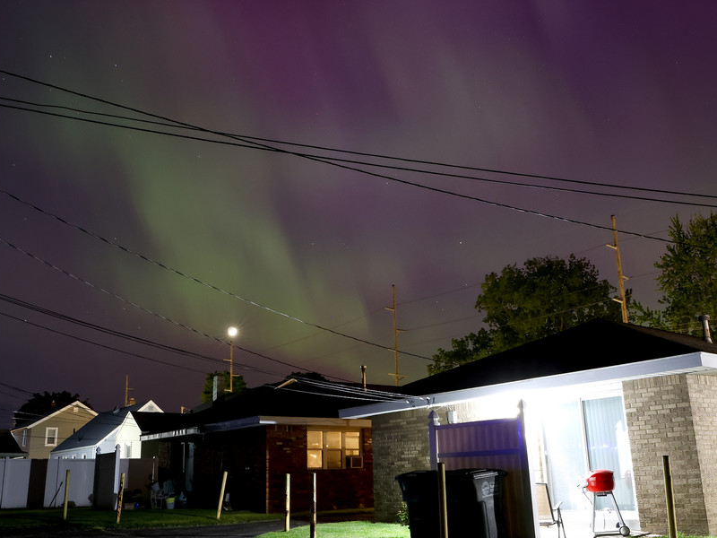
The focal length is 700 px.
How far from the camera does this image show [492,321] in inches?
1738

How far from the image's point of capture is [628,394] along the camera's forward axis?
11.7m

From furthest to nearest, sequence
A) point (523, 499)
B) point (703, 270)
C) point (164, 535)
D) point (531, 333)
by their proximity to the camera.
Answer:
point (531, 333)
point (703, 270)
point (164, 535)
point (523, 499)

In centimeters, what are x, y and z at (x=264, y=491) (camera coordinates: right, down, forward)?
(-293, 696, 2182)

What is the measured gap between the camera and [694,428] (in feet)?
35.2

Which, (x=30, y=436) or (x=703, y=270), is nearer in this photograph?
(x=703, y=270)

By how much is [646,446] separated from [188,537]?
9.58 meters

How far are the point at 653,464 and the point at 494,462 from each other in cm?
278

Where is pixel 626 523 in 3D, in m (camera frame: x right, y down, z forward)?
(4.63, 4.39, 12.05)

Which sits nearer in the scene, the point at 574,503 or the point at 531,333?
the point at 574,503

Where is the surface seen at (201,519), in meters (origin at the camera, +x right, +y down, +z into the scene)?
(-4.39, 7.00, 19.50)

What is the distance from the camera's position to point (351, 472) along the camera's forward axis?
938 inches

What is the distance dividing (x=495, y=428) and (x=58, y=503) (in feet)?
78.2

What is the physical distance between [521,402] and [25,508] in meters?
24.5

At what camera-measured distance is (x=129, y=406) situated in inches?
2150

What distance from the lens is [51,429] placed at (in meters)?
59.5

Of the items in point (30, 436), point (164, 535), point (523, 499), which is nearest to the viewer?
point (523, 499)

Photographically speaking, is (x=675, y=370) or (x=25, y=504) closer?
(x=675, y=370)

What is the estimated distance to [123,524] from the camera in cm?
1850

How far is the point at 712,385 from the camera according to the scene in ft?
37.3

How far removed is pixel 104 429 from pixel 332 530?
35.9 meters

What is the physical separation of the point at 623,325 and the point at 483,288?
29981mm

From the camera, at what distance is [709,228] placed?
33.1m
